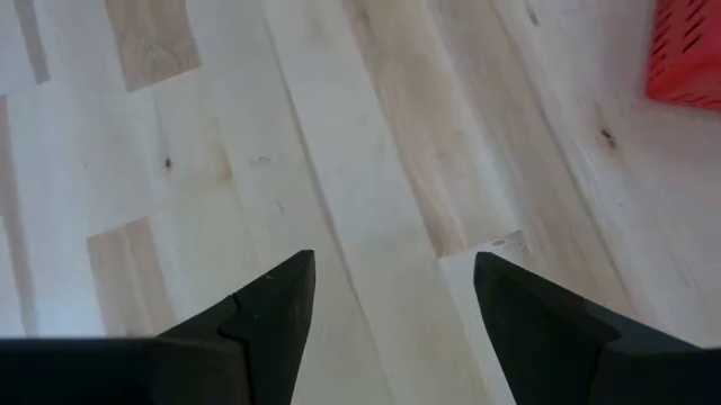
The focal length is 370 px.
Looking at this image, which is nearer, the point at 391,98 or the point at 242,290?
the point at 242,290

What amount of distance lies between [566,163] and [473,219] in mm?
55

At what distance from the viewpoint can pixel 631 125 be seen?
0.600ft

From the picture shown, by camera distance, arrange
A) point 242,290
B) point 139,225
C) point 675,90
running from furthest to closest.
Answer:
point 139,225
point 675,90
point 242,290

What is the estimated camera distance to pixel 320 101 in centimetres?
19.9

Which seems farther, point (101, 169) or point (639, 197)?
point (101, 169)

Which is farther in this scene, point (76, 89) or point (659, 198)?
point (76, 89)

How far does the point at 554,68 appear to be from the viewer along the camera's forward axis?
19.0 cm

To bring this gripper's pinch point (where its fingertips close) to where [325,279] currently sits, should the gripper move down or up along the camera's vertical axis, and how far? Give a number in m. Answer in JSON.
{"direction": "down", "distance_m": 0.020}

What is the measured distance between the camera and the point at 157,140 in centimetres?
20.4

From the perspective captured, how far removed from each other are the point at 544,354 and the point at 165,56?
0.774ft

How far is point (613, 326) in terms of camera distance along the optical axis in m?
0.063

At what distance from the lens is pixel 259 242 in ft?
0.625

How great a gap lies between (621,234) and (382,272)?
0.117 meters

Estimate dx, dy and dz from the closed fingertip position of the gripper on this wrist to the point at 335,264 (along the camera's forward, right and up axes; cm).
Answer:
(7.6, -2.4, -1.2)

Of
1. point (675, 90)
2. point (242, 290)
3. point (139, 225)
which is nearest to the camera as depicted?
point (242, 290)

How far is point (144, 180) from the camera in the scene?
20.1 centimetres

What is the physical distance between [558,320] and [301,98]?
17.0 centimetres

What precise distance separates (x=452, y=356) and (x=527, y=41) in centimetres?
16.7

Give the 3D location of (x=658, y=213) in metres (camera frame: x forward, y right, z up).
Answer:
(0.176, 0.144, -0.004)

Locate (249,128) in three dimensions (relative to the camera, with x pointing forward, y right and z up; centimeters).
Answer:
(20.0, -6.1, 4.1)

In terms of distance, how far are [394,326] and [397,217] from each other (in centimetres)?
5.4

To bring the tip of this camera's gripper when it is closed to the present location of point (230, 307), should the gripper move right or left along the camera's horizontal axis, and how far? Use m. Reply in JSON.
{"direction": "left", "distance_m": 0.036}

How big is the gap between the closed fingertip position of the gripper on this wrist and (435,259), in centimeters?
7.8

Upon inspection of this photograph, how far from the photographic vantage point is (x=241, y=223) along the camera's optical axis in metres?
0.193

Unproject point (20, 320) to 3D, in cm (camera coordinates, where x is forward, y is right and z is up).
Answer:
(19.5, -18.3, -6.2)

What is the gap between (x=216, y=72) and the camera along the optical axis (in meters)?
0.207
